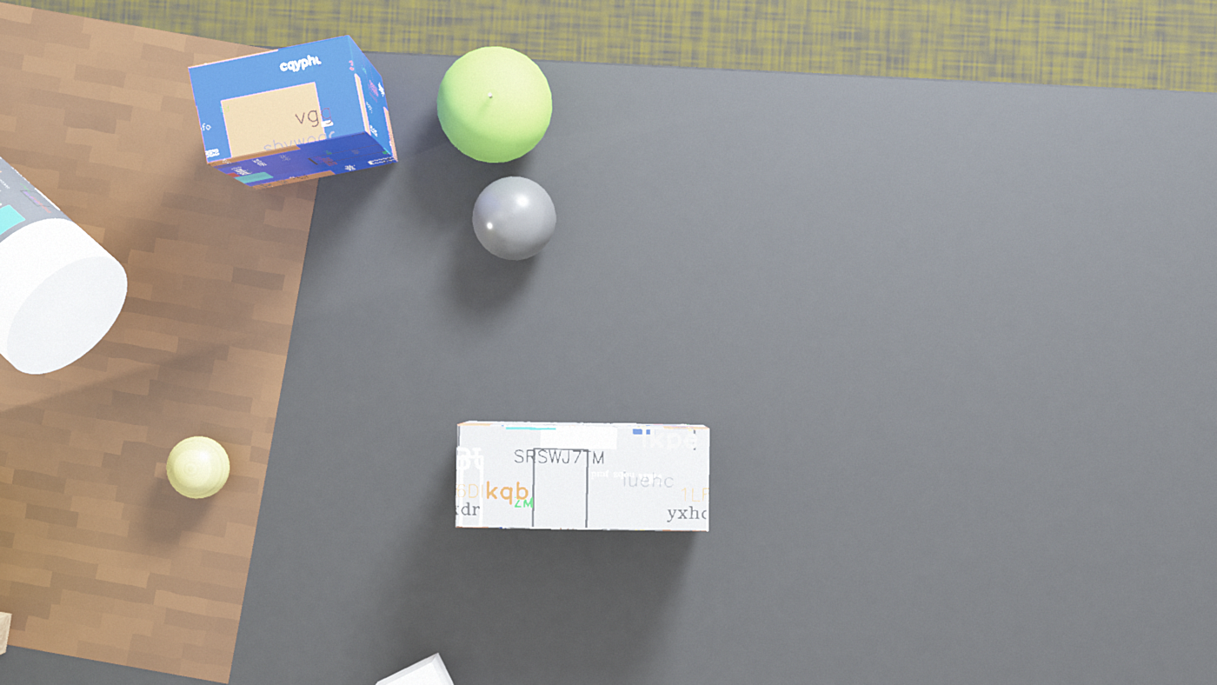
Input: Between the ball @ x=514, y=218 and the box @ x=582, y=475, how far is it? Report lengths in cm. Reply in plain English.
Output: Roughly 18 cm.
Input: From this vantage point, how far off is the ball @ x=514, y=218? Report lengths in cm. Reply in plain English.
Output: 126 cm.
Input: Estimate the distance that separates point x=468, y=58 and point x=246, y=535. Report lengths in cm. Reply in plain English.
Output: Somewhere around 37 cm.
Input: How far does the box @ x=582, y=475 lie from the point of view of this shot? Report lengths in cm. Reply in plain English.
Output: I'd say 122 cm.
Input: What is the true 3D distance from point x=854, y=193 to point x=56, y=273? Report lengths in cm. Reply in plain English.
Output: ~55 cm
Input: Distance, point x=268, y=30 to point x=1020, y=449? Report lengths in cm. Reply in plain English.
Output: Roughly 110 cm.
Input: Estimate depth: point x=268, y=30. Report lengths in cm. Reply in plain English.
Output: 208 cm from the camera.
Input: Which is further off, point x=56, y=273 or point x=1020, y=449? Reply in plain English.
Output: Looks like point x=1020, y=449.
